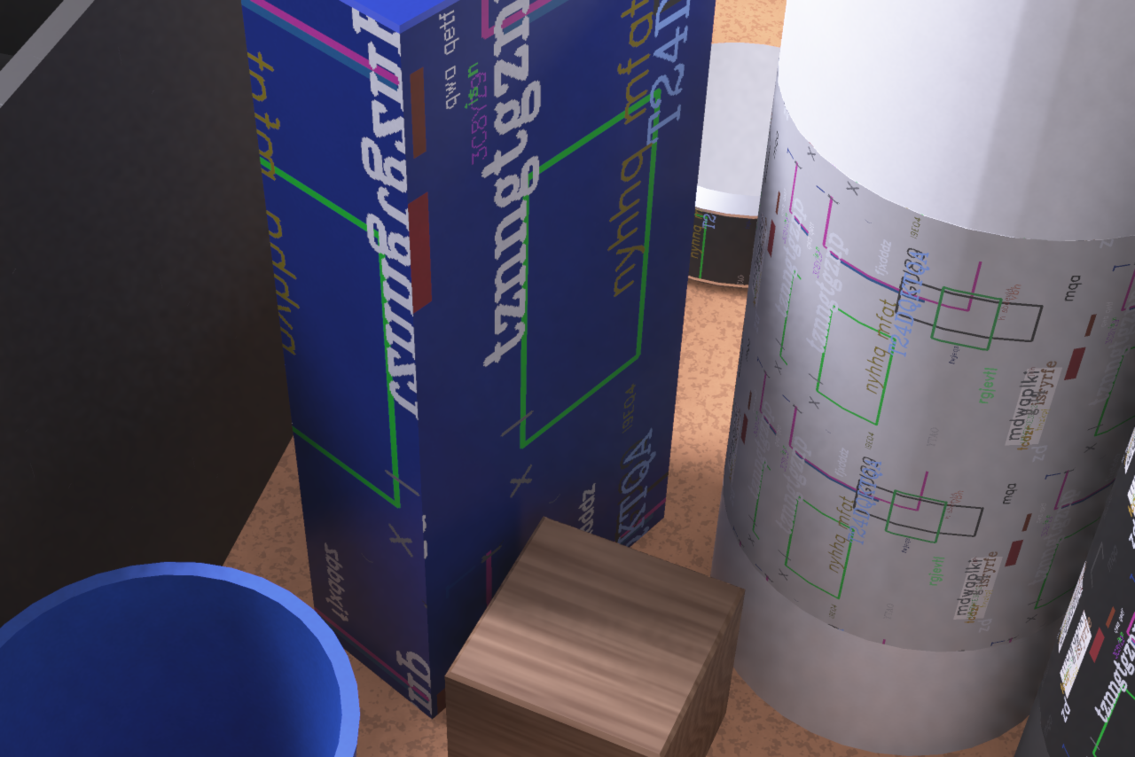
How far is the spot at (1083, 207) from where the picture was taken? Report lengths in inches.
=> 11.4 in
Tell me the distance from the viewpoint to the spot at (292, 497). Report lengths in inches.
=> 17.9 in
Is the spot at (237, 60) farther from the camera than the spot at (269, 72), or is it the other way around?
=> the spot at (237, 60)
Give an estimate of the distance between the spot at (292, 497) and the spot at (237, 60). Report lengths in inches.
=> 4.9 in
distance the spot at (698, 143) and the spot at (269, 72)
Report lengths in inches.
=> 3.9 in
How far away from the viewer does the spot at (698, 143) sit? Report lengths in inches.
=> 14.4 in
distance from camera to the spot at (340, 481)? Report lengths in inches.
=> 14.7 in
